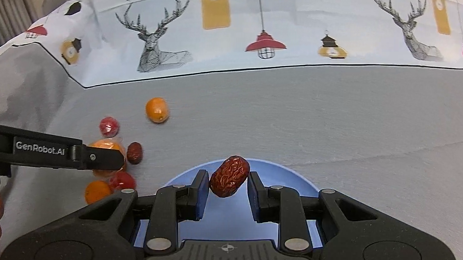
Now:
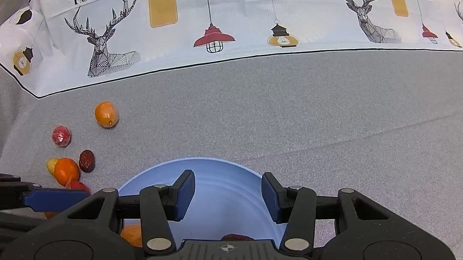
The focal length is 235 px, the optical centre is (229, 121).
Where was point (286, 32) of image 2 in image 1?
[335, 44]
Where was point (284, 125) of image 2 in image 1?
[331, 134]
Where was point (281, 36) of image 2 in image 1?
[330, 48]
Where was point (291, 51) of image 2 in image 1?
[340, 63]
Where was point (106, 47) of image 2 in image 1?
[157, 45]
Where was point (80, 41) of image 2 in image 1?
[130, 37]
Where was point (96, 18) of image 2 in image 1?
[147, 15]
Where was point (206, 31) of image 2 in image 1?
[258, 37]
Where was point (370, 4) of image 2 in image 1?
[415, 20]
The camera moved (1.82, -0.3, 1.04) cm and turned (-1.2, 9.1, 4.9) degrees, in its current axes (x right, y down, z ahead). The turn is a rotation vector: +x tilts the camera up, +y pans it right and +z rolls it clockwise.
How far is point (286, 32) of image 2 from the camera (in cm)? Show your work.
Same point in image 1: (335, 44)
Lens distortion: too large to triangulate
Estimated depth: about 44.5 cm
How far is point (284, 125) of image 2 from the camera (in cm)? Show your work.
Same point in image 1: (331, 134)
Lens distortion: too large to triangulate
Estimated depth: about 29.5 cm
